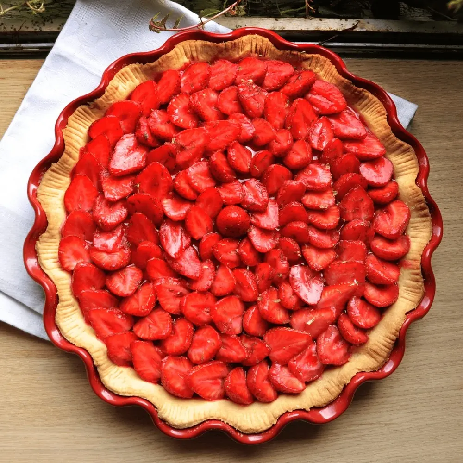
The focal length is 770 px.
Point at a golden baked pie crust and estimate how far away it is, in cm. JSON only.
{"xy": [227, 407], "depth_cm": 55.3}
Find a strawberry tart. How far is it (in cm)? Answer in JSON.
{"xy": [233, 232], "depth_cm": 56.5}
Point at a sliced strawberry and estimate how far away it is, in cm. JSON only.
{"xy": [109, 321], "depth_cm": 55.3}
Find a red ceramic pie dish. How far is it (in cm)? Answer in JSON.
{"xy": [211, 423], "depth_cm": 54.3}
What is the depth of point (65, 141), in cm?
56.3
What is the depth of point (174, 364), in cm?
55.1
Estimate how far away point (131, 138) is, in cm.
57.0
